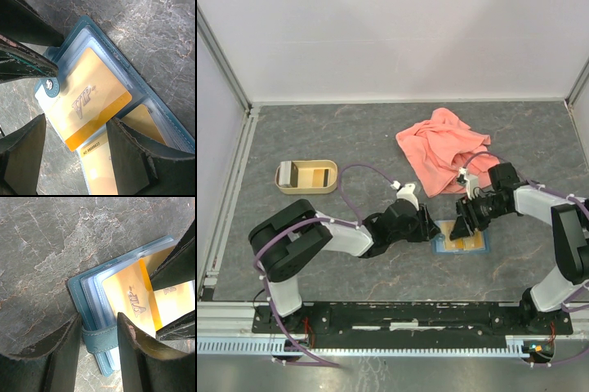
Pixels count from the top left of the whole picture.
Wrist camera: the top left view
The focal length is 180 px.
I need to know which of the printed number @ [91, 147] and the spot at [135, 54] is farther from the camera. Format: JSON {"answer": "printed number @ [91, 147]"}
Hey, which is nearer the camera, the spot at [86, 128] or the spot at [173, 84]? Format: JSON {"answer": "spot at [173, 84]"}
what is distance of the spot at [185, 40] to the camera
Give it in cm. Format: JSON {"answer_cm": 11.6}
Can you tell how far the spot at [18, 20] is from the camera? Give it in cm. Format: JSON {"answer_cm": 13.8}
Work out how far the printed number @ [91, 147] is from the spot at [18, 20]. Give it in cm. Format: JSON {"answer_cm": 12.6}
depth check: the spot at [74, 164] vs the spot at [98, 29], which is farther
Format: JSON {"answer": "spot at [74, 164]"}
What is the direct line distance between the spot at [98, 29] and the spot at [86, 128]? Give it in cm. Format: JSON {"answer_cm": 8.3}
The spot at [135, 54] to the spot at [173, 84], how far? Give it in cm. Format: JSON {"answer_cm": 3.4}
